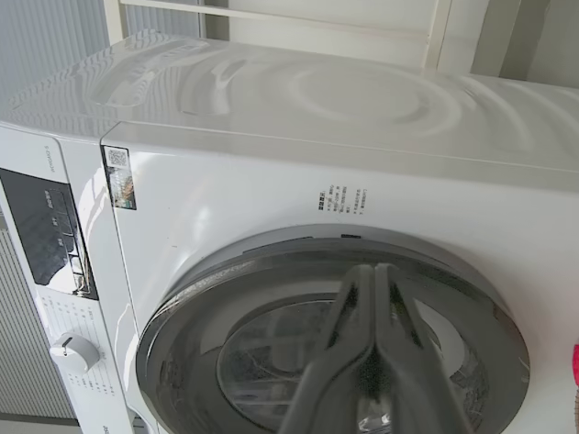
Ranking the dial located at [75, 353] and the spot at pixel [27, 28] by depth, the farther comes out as the spot at pixel [27, 28].
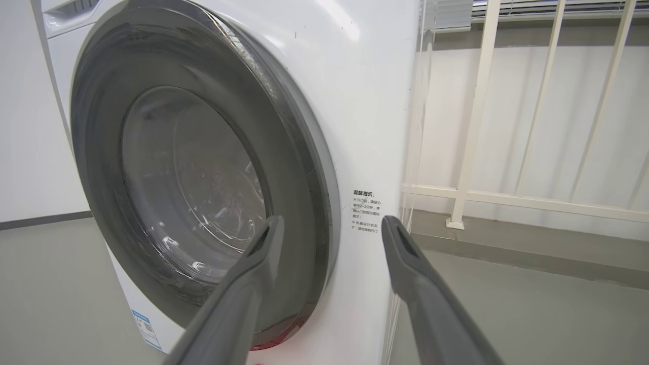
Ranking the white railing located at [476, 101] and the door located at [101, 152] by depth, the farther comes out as the white railing.
